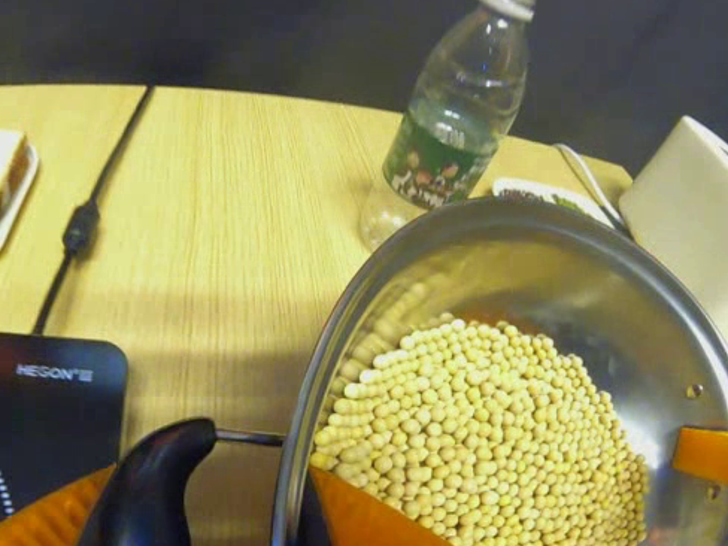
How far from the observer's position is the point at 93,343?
0.174 m

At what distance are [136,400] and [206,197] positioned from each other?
17.8 cm

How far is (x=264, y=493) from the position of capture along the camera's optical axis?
19.6cm

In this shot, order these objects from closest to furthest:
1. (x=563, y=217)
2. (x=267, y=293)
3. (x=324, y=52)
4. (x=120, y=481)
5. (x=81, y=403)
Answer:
(x=120, y=481)
(x=81, y=403)
(x=563, y=217)
(x=267, y=293)
(x=324, y=52)

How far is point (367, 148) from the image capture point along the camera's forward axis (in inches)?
16.98

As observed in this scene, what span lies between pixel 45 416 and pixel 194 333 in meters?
0.106

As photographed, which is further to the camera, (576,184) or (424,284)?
(576,184)

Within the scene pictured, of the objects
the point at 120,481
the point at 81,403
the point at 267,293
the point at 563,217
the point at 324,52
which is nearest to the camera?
the point at 120,481

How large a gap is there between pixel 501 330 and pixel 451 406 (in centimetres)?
6.0

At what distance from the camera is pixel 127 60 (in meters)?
0.428

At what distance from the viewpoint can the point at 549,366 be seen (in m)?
0.240

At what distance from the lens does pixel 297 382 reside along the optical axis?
0.246 m

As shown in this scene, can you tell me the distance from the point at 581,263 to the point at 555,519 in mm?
135

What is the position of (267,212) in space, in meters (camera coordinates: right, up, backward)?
(-0.067, 0.049, -0.329)

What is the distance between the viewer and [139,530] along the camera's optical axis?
0.089m

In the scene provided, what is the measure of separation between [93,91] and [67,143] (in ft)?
0.368

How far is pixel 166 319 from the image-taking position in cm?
24.4

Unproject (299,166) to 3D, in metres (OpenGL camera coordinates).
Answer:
(-0.050, 0.099, -0.380)

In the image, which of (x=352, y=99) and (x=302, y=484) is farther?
(x=352, y=99)

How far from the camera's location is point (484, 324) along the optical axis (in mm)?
236

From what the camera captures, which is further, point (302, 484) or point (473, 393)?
point (473, 393)

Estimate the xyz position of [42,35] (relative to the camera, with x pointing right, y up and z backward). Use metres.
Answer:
(-0.319, 0.304, -0.368)

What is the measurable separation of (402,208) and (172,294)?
0.506 ft
